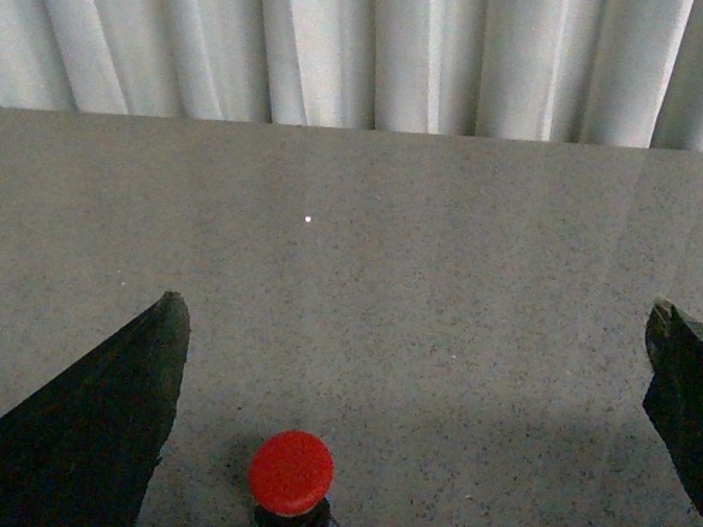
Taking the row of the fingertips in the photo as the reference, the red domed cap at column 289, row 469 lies below it.
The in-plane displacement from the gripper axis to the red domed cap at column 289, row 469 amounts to 4.1cm to the left and 16.3cm down.
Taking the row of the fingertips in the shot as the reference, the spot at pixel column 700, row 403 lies below it.
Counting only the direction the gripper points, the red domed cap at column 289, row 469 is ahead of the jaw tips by 7.9cm.
